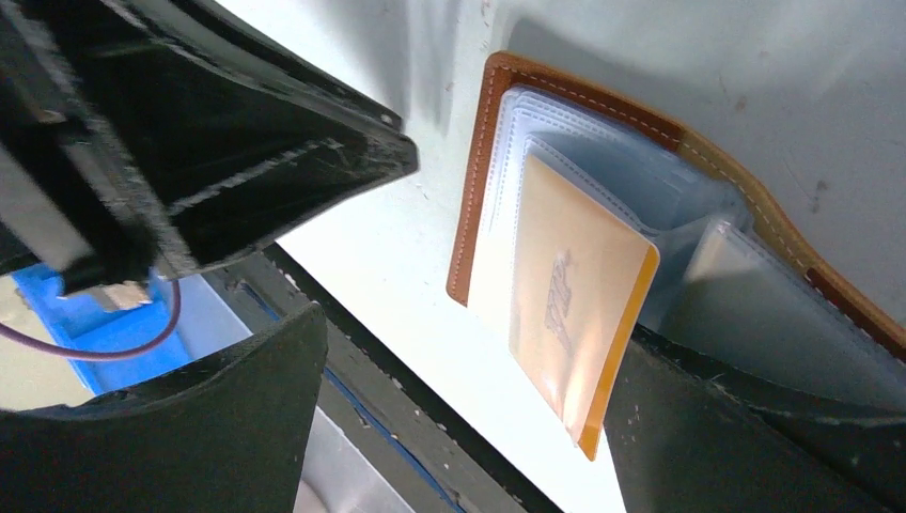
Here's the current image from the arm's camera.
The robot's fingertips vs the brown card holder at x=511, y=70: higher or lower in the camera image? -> lower
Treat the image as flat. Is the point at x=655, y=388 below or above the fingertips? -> below
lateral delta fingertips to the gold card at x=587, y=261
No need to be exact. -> right: 3 centimetres
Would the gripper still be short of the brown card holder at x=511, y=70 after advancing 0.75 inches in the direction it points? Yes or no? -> yes
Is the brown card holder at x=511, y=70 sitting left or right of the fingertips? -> right
